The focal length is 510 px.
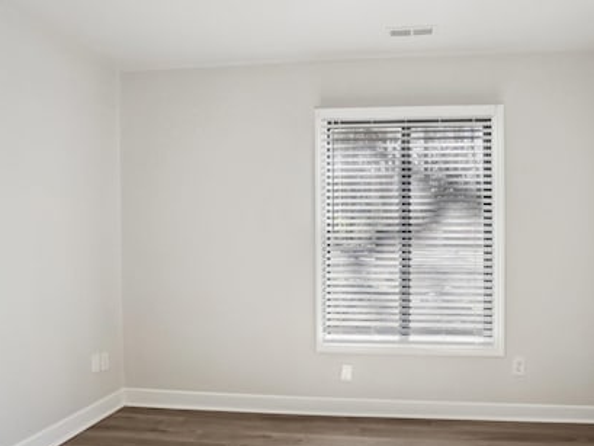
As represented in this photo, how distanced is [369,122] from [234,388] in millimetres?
2295

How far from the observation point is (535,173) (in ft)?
11.5

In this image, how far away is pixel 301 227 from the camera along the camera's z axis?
3.89 m

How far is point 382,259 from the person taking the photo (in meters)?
3.77

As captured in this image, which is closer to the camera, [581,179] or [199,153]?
[581,179]

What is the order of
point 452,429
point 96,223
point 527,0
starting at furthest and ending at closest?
point 96,223 > point 452,429 > point 527,0

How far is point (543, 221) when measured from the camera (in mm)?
3486

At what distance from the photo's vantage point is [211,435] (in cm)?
347

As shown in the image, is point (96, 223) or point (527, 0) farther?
point (96, 223)

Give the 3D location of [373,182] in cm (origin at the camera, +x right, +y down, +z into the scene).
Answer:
(59, -30, 380)

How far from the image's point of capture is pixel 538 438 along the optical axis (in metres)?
3.13

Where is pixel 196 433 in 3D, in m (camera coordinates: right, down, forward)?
(-0.68, 1.45, 3.50)

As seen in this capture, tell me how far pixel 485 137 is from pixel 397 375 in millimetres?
1889

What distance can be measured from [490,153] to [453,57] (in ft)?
2.47

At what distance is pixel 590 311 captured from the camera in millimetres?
3394

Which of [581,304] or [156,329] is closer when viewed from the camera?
[581,304]

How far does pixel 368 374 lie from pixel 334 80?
223 centimetres

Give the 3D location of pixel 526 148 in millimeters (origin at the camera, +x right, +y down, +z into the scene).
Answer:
(1668, -539, 3541)

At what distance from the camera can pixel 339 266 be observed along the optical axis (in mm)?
3848

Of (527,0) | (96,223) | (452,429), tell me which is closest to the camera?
(527,0)

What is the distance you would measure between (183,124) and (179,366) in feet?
6.25

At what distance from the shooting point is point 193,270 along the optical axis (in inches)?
160

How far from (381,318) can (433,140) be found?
4.58 feet
